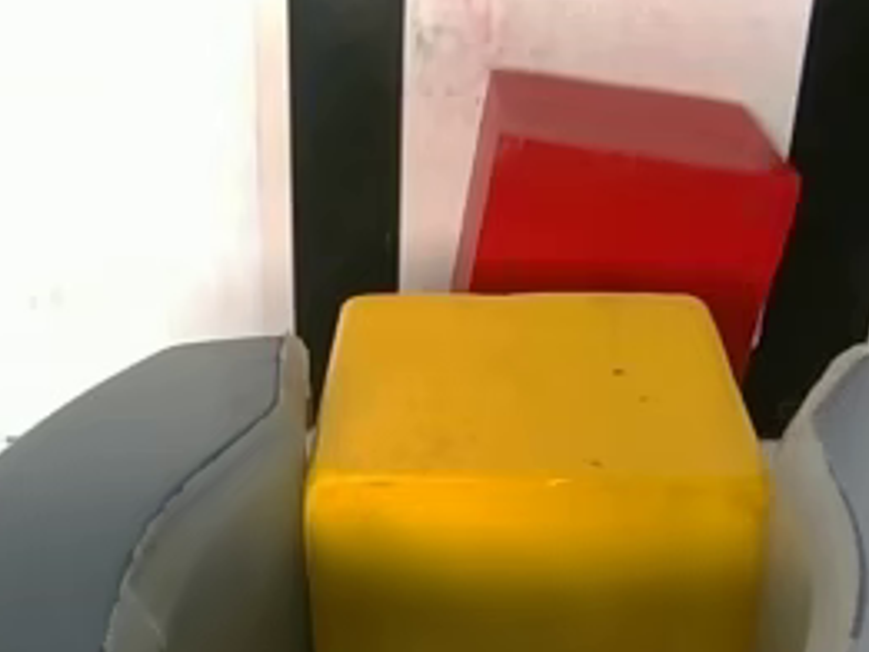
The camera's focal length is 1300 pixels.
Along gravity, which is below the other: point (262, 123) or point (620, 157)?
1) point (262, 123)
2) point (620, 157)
1
